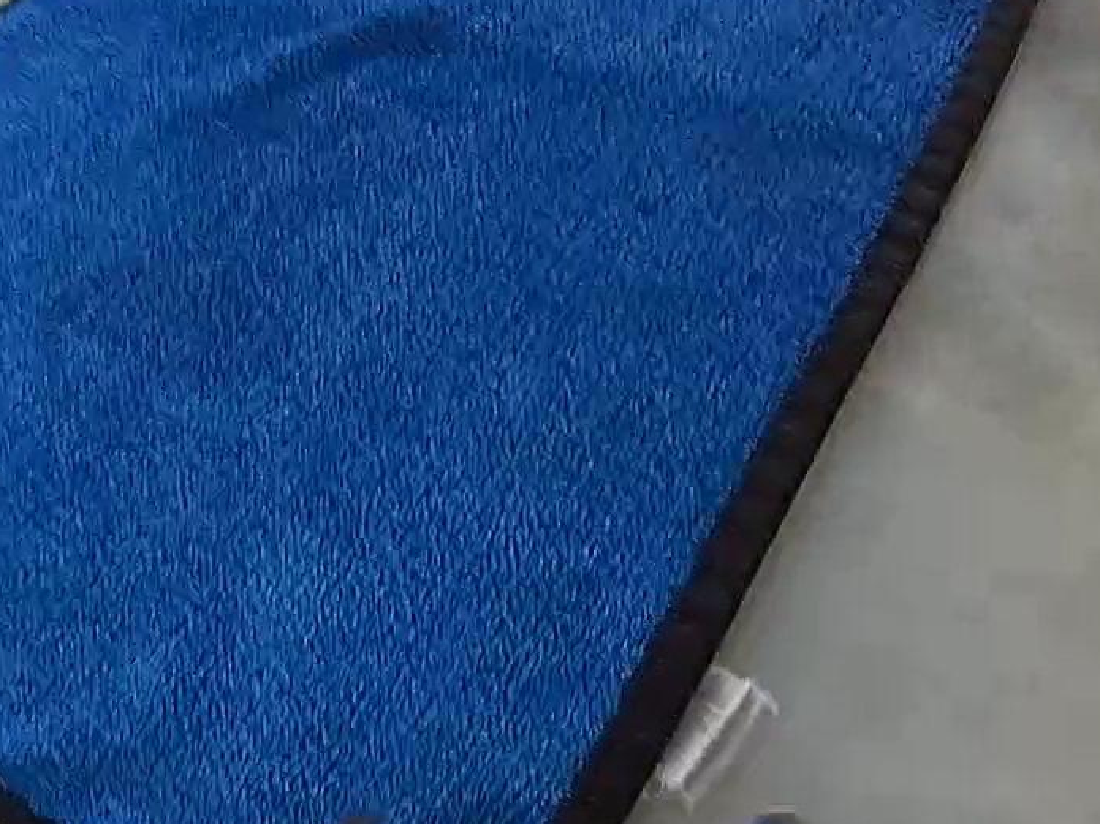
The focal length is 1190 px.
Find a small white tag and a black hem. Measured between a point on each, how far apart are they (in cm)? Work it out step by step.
Small white tag: at (716, 726), depth ≈ 17.8 cm
Black hem: at (815, 410), depth ≈ 19.6 cm
Offset across the image ≈ 5.4 cm
Depth offset = 19.6 - 17.8 = 1.8 cm
Distance = √(offset across the image² + depth offset²) = √(5.4² + 1.8²) = 5.7 cm
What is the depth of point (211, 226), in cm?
23.9
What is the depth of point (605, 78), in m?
0.239
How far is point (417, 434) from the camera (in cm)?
20.7
